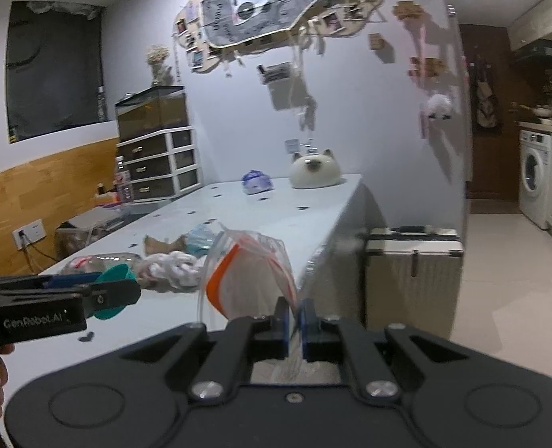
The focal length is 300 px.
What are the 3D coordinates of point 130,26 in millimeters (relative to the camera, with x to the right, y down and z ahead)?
(-844, -1116, 1256)

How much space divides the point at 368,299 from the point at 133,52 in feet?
5.541

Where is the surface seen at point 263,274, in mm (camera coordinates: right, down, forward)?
(-6, 24, 143)

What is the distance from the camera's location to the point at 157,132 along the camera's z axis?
1141 mm

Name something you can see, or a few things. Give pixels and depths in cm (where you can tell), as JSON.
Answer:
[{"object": "silver hard-shell suitcase", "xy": [413, 274], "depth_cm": 91.2}, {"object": "clear zip bag", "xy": [247, 274]}]

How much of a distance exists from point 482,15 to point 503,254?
2.280 meters

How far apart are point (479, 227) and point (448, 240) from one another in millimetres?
1708

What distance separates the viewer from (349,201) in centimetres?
81.1

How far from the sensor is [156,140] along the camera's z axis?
1163 millimetres

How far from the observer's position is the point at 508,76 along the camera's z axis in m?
2.090

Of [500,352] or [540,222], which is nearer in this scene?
[500,352]

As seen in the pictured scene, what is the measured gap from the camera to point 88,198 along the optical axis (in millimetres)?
1338

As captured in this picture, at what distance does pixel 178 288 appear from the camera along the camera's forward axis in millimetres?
469

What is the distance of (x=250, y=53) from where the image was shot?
109.3 centimetres

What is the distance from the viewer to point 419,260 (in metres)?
0.888

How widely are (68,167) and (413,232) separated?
5.252ft

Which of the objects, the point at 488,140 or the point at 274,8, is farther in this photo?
the point at 488,140

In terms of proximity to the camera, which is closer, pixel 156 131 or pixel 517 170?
pixel 156 131
